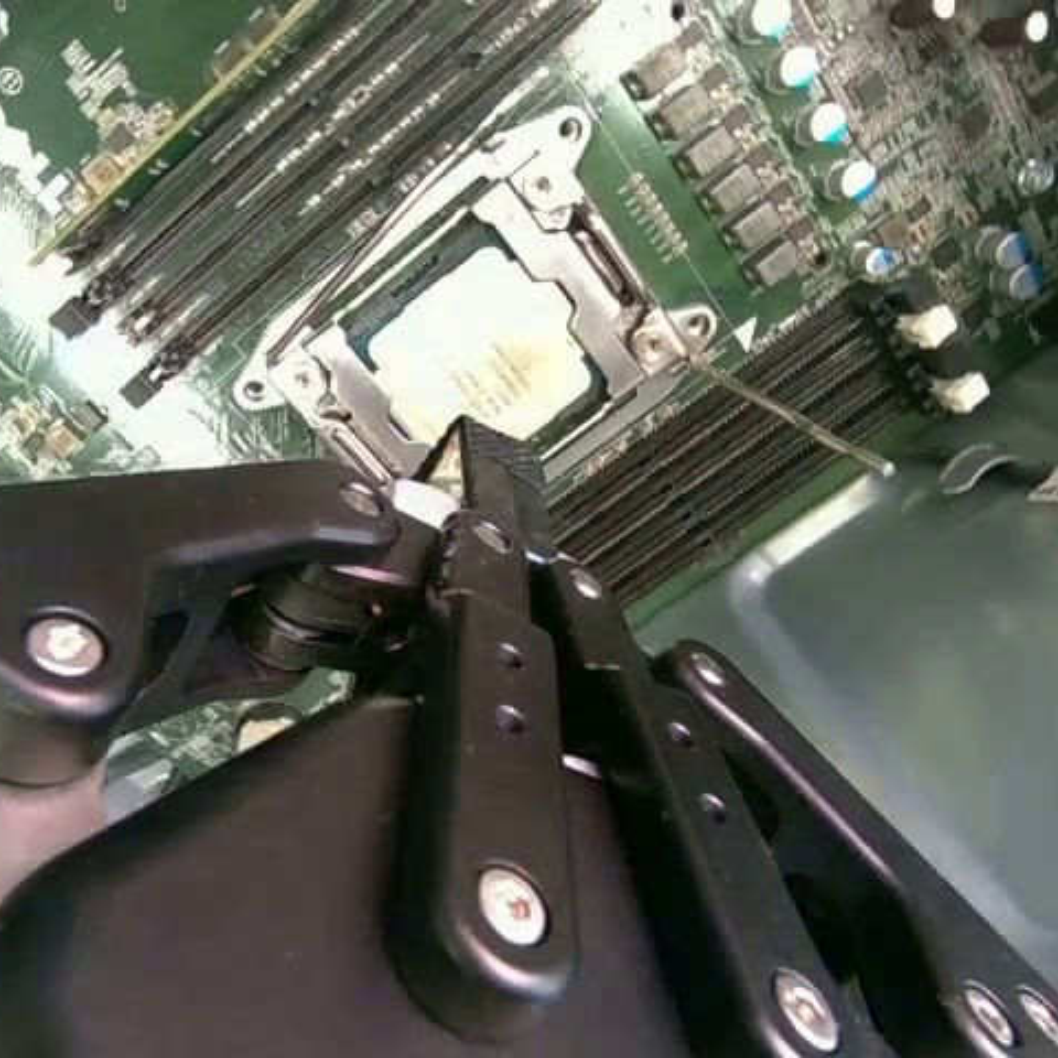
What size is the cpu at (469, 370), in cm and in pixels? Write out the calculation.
Real size ≈ 4.8 cm
Opposite edges: (403, 420), (565, 299)
Size in pixels = √((565 − 403)² + (420 − 299)²) = 202 px
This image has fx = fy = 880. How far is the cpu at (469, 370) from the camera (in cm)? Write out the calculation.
Depth = focal length × real size / size in pixels = 880 × 4.8 / 202 = 20.9 cm
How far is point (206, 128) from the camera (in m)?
0.19
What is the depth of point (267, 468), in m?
0.11
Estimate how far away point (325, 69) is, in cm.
18.5
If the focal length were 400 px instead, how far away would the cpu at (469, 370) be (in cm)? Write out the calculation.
Depth = focal length × real size / size in pixels = 400 × 4.8 / 202 = 9.5 cm
